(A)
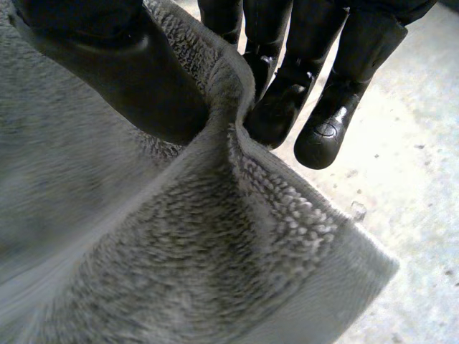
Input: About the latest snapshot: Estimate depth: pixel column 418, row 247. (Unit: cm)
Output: 58.5 centimeters.
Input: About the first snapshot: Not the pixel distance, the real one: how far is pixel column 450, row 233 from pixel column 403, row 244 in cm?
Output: 11.1 centimeters.
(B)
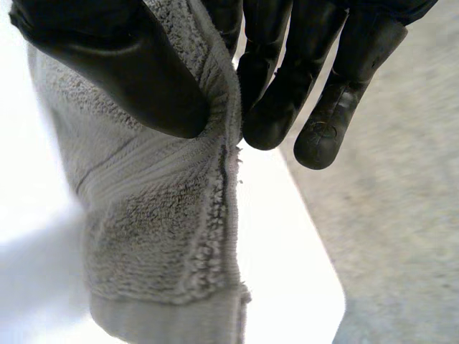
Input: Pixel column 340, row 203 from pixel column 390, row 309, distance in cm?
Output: 26.0 centimeters.
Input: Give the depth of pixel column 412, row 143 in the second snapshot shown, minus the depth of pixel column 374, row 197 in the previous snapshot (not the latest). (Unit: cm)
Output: -8.7 centimeters.
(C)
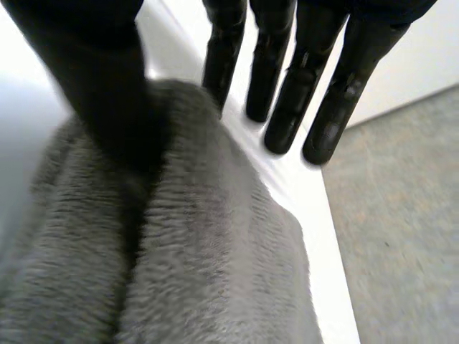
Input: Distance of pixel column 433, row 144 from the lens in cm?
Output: 66.1 centimeters.
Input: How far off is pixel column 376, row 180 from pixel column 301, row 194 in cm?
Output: 23.1 centimeters.
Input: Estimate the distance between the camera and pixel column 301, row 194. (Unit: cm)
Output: 60.2 centimeters.
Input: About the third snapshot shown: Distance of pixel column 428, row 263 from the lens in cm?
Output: 53.8 centimeters.
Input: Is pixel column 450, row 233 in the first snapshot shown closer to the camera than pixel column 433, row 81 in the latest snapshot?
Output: Yes.
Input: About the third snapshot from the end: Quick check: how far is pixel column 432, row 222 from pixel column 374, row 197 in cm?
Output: 12.7 centimeters.
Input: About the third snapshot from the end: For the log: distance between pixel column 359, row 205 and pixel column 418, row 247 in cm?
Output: 13.9 centimeters.
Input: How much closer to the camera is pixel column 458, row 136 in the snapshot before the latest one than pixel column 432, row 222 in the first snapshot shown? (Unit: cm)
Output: 9.8 centimeters.
